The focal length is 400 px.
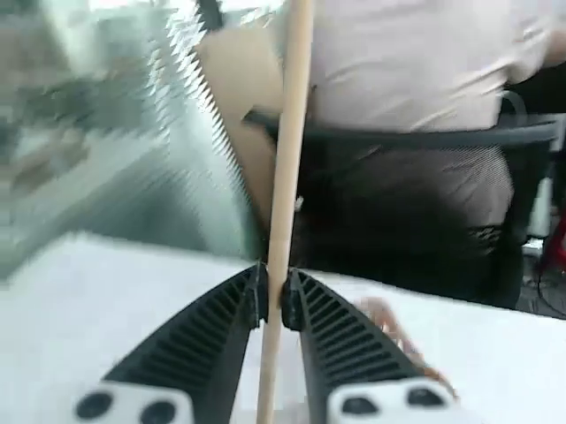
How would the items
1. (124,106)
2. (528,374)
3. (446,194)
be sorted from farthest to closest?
(124,106) → (446,194) → (528,374)

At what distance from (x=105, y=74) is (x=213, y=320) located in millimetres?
1002

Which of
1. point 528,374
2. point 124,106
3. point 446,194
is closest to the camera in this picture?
point 528,374

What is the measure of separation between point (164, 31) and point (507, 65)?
31.95 inches

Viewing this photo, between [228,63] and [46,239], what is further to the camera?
[228,63]

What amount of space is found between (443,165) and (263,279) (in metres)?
0.590

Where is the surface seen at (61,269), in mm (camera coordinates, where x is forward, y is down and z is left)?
(659, 95, 379)

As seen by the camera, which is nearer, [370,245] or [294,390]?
[294,390]

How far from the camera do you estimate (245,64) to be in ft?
4.167

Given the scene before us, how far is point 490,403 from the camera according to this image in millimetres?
407

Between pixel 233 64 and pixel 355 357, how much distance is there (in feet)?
4.084

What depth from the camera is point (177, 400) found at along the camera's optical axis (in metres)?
0.073

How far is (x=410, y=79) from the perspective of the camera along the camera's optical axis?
2.349 ft

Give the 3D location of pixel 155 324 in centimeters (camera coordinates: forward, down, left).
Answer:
(54.0, 15.2, 18.4)

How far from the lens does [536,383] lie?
416 mm

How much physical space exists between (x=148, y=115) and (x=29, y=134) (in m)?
0.282

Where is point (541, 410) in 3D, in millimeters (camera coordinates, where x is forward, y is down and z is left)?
(394, 197, -248)

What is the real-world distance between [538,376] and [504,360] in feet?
0.112

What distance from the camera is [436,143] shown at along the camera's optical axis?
0.531 metres

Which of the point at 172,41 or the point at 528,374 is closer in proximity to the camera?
the point at 528,374

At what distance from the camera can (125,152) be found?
0.986 m

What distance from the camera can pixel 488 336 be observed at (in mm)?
466

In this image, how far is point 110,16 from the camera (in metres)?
0.927
